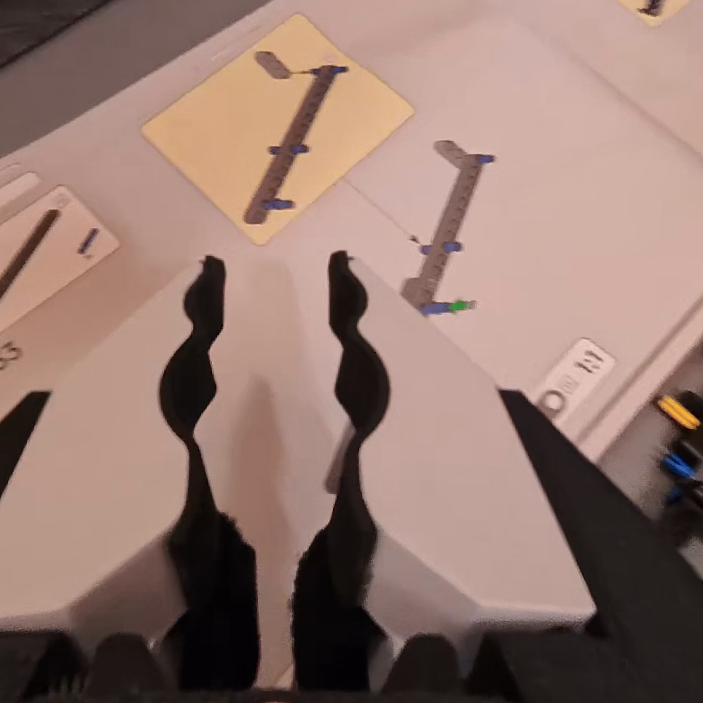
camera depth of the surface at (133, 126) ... 204 millimeters
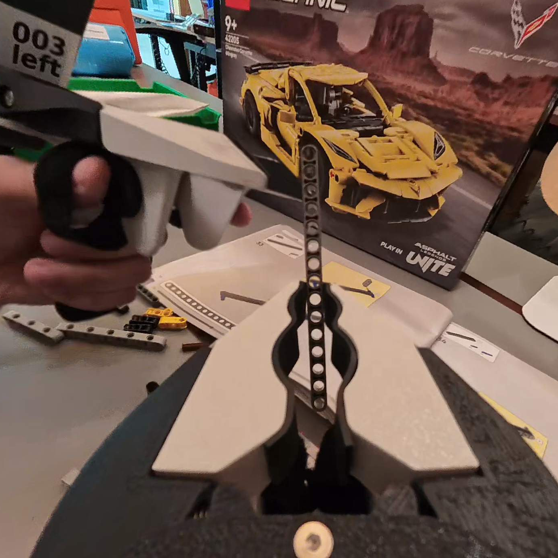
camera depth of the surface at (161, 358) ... 273 millimeters
